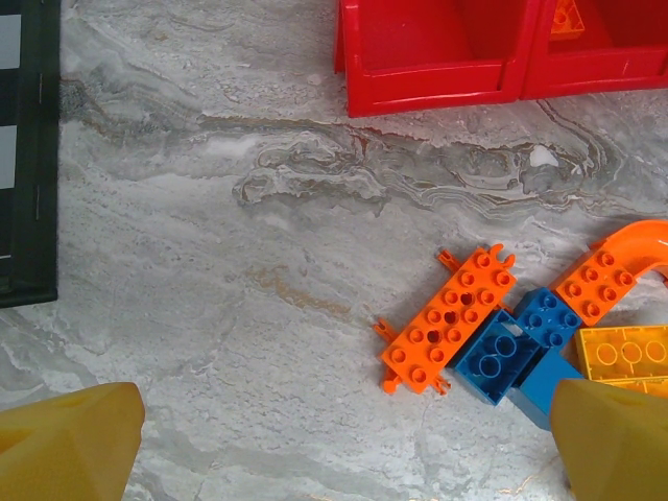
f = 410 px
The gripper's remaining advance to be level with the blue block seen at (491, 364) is 12 cm.
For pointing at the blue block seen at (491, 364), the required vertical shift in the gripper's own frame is down.
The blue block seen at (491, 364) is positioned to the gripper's right.
